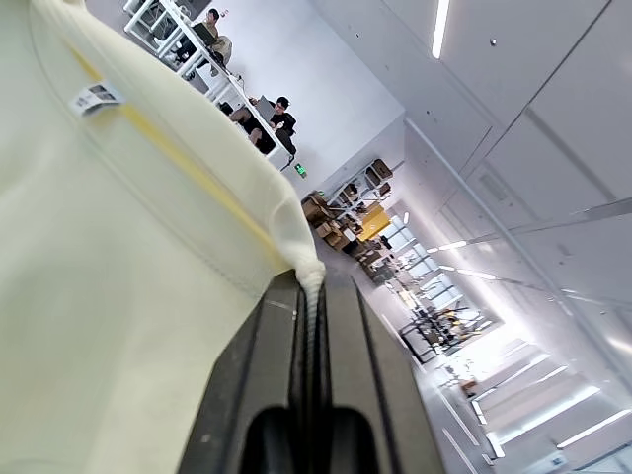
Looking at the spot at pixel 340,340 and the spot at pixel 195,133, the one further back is the spot at pixel 195,133.
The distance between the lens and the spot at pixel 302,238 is 8.7 centimetres.
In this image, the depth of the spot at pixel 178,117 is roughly 10.1 centimetres.
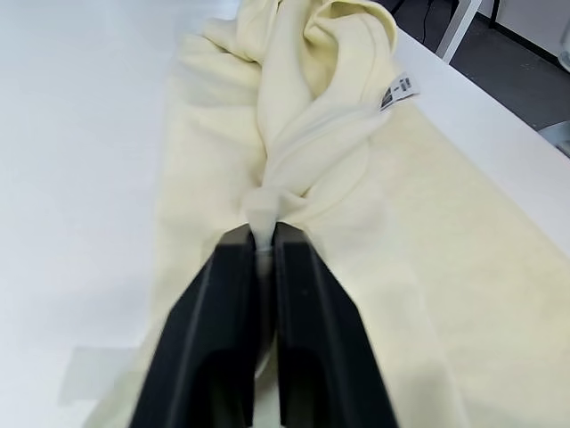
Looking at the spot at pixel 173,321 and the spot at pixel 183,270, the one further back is the spot at pixel 183,270.
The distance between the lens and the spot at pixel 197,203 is 11.1 centimetres.
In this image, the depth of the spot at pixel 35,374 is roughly 8.6 centimetres.
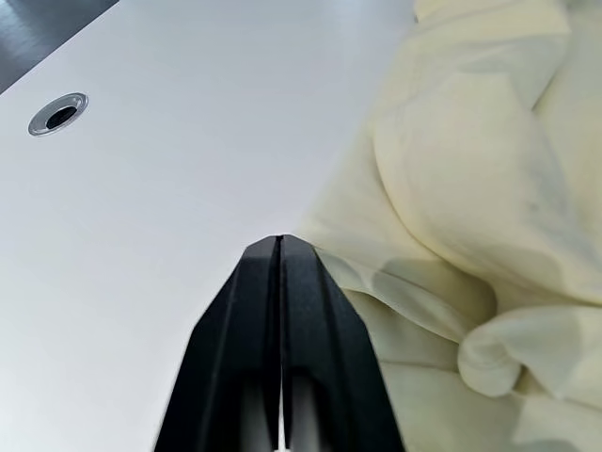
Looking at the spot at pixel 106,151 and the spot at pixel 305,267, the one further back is the spot at pixel 106,151.
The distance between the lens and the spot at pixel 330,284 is 7.0 centimetres.
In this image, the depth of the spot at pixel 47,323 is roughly 15.9 centimetres.
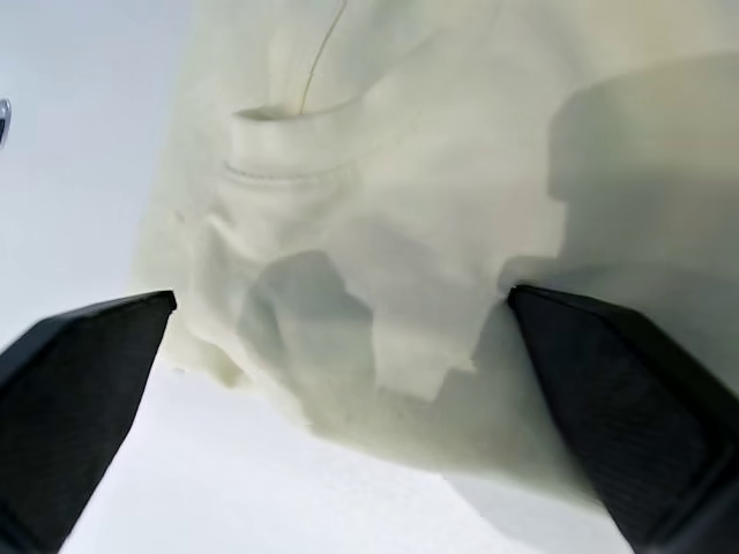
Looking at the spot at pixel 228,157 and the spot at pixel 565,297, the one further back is the spot at pixel 228,157.
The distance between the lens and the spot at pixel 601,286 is 8.2 centimetres.
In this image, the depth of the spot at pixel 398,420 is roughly 8.9 centimetres.
